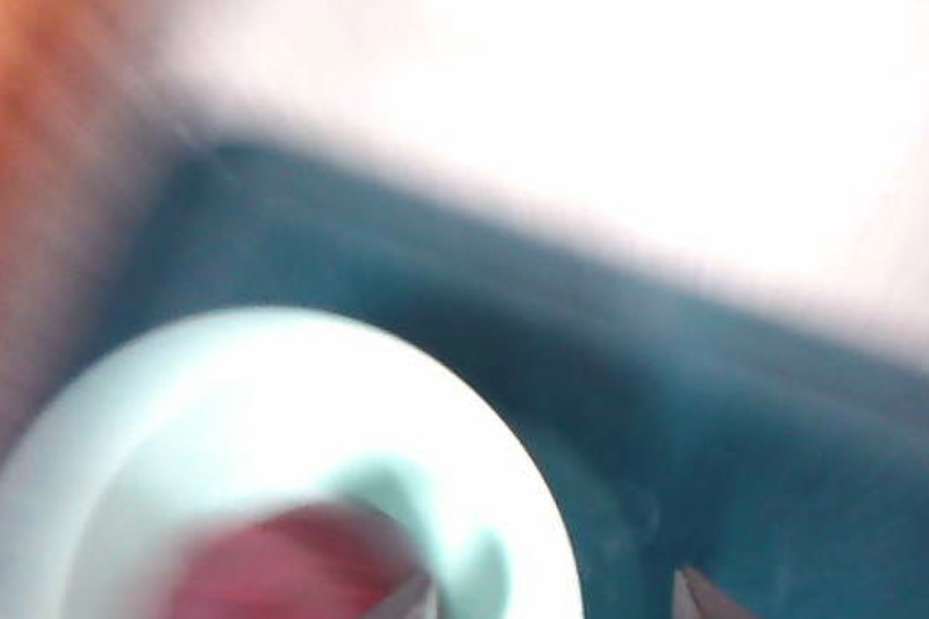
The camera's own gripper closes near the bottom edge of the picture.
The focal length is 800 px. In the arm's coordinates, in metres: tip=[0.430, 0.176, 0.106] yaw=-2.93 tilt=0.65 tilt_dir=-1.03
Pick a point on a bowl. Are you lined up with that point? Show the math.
Bowl: pixel (517, 571)
Spot straight below the gripper: (627, 602)
Gap right in the image ≈ -0.022 m
Gap up in the image ≈ 0.007 m
Image right, in the arm's axes = (cos(yaw), sin(yaw)) = (cos(-2.93), sin(-2.93)) = (-0.978, -0.210)
Image up, in the arm's axes = (-sin(yaw), cos(yaw)) = (0.210, -0.978)
Move = gap right × image right + gap up × image up = -0.022 × (-0.978, -0.210) + 0.007 × (0.210, -0.978) = (0.023, -0.002) m
New position = tip + move = (0.430, 0.176) + (0.023, -0.002) = (0.453, 0.174) m
Distance to move = √(0.023² + (-0.002)²) = 0.023 m
Lined up (within 0.02 m)? 0.023 ≥ 0.02, so no
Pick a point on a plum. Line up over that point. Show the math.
Plum: pixel (261, 614)
Spot straight below the gripper: (627, 602)
Gap right in the image ≈ -0.074 m
Gap up in the image ≈ -0.003 m
Image right, in the arm's axes = (cos(yaw), sin(yaw)) = (cos(-2.93), sin(-2.93)) = (-0.978, -0.210)
Image up, in the arm's axes = (-sin(yaw), cos(yaw)) = (0.210, -0.978)
Move = gap right × image right + gap up × image up = -0.074 × (-0.978, -0.210) + (-0.003) × (0.210, -0.978) = (0.072, 0.018) m
New position = tip + move = (0.430, 0.176) + (0.072, 0.018) = (0.502, 0.194) m
Distance to move = √(0.072² + 0.018²) = 0.074 m
Lined up before moving (within 0.02 m)? 0.074 ≥ 0.02, so no
